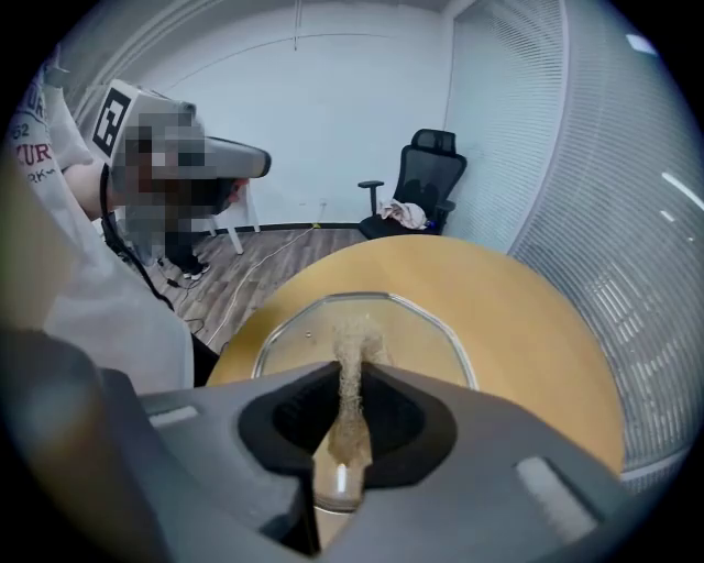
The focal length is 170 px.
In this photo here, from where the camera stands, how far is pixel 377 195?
1.834m

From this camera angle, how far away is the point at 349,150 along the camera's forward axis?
4.900 ft

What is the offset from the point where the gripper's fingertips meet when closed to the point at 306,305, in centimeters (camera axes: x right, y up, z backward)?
(-7.7, 0.9, -18.1)

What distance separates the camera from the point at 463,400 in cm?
5.4

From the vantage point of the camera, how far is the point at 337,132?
1.366m

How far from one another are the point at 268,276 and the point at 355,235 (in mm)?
1107

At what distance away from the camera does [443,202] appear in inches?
35.10

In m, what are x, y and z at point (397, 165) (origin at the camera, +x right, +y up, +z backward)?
(0.482, 1.257, -1.578)

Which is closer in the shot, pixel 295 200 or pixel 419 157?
pixel 419 157

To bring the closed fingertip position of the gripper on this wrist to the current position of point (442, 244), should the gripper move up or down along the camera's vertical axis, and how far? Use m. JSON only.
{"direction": "up", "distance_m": 0.164}

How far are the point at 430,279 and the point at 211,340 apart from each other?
4.460 ft

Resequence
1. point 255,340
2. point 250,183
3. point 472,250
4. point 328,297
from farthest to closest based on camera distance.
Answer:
point 250,183 > point 472,250 > point 328,297 > point 255,340

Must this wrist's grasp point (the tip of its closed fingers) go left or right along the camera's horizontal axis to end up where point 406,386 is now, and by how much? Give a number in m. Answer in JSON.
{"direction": "right", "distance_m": 0.033}

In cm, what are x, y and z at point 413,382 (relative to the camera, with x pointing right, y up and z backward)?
(3.1, -5.3, -7.7)

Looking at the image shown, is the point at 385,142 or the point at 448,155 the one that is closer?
the point at 448,155

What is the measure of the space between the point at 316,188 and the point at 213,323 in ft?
5.585

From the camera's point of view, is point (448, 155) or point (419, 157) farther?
point (419, 157)

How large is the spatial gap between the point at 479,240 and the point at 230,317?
72.77 inches

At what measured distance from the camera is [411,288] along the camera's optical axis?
1.095 feet

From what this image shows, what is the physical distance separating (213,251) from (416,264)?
2.285 m

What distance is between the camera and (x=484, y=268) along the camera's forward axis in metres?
0.407

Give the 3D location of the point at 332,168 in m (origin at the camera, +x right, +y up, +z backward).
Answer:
(-0.230, 1.233, -1.631)

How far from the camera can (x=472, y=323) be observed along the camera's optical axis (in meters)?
0.276

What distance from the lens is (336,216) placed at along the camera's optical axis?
2002 millimetres

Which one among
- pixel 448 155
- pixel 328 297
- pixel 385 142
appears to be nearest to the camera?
pixel 328 297

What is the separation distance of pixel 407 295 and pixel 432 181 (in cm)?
123.8

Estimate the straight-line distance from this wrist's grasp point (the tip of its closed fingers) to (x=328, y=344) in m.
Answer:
0.140
